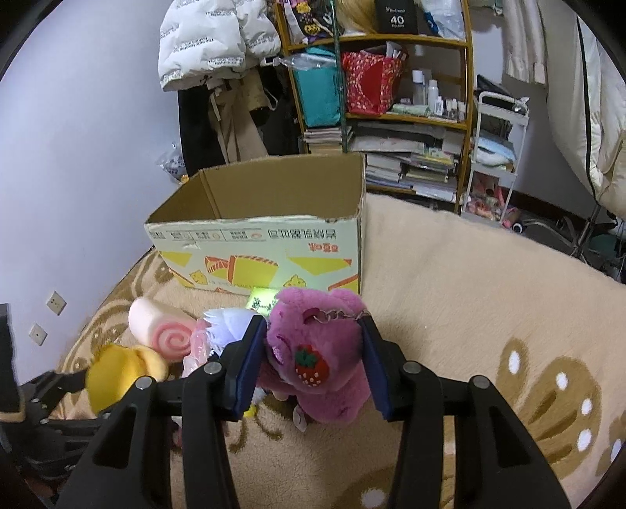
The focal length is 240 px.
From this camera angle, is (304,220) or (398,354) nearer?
(398,354)

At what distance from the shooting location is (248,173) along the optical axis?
32.1cm

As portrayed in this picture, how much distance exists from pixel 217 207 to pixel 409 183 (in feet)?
2.754

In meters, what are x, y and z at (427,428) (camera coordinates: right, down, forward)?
(0.030, 0.044, 0.046)

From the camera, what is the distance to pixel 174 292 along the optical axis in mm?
310

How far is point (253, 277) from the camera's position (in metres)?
0.253

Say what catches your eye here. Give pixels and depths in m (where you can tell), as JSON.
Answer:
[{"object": "wooden shelf", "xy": [405, 118], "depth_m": 0.734}, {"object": "pink swirl roll plush", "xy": [164, 333], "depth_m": 0.192}, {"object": "beige patterned rug", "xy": [469, 313], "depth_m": 0.222}, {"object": "lilac wall", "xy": [78, 156]}, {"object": "open cardboard box", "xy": [259, 238], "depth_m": 0.208}, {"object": "white cart", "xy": [492, 156], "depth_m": 0.629}]

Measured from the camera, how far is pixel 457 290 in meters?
0.245

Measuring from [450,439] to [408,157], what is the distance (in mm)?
955

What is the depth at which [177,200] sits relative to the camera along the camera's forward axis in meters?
0.287

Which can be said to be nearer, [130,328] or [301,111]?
[130,328]

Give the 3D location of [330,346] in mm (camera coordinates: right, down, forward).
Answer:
(7, 34, 91)

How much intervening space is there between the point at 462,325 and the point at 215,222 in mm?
268

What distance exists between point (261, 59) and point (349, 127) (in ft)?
1.465

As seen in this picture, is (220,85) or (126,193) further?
(126,193)

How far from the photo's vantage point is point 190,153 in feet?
2.851

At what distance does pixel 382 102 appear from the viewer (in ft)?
2.394

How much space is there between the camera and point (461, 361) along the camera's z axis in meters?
0.191
